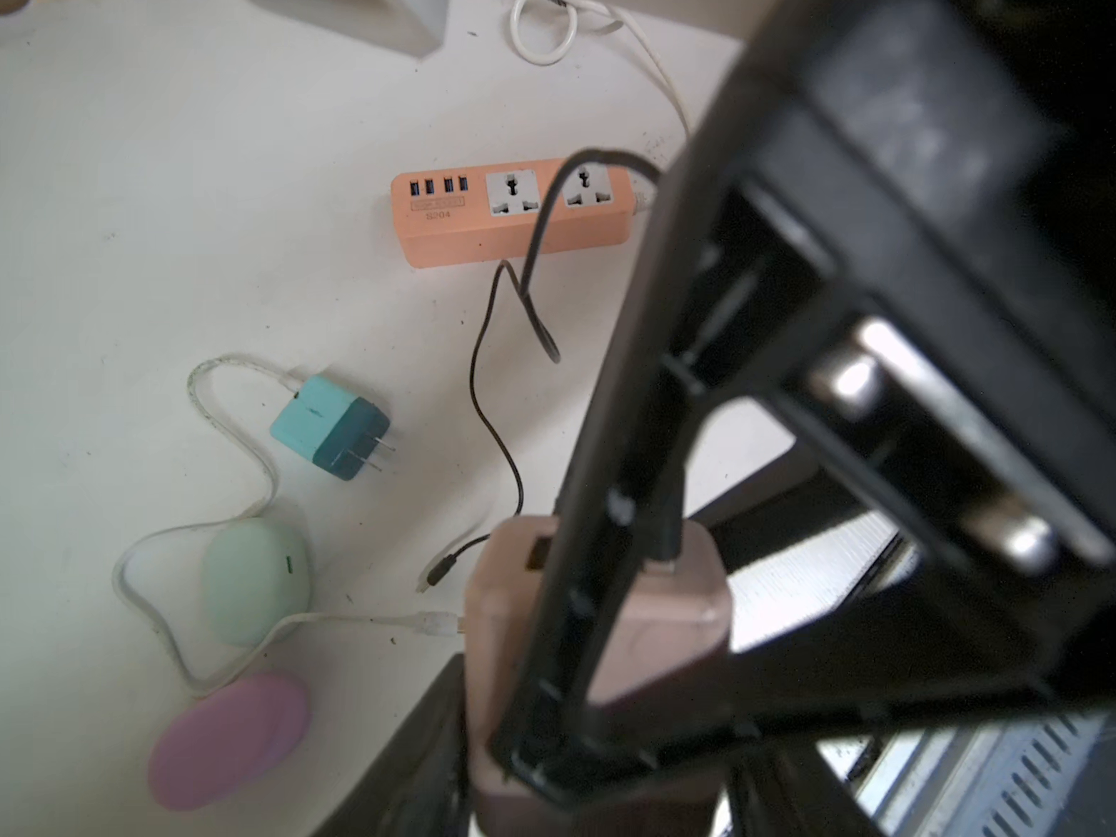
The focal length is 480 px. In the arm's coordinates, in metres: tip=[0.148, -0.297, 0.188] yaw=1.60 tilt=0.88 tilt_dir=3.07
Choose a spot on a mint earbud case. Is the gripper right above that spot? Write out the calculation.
Mint earbud case: at (257, 582)
Spot straight below the gripper: (601, 677)
Gap right in the image: about -0.151 m
Gap up in the image: about 0.028 m
Image right, in the arm's axes = (cos(yaw), sin(yaw)) = (cos(1.60), sin(1.60)) = (-0.029, 1.000)
Image up, in the arm's axes = (-sin(yaw), cos(yaw)) = (-1.000, -0.029)
Move = gap right * image right + gap up * image up = -0.151 * (-0.029, 1.000) + 0.028 * (-1.000, -0.029) = (-0.024, -0.152) m
Goal = tip + move = (0.148, -0.297) + (-0.024, -0.152) = (0.124, -0.449) m
Distance to move = sqrt((-0.024)^2 + (-0.152)^2) = 0.154 m
Lined up (within 0.02 m)? 0.154 >= 0.02, so no
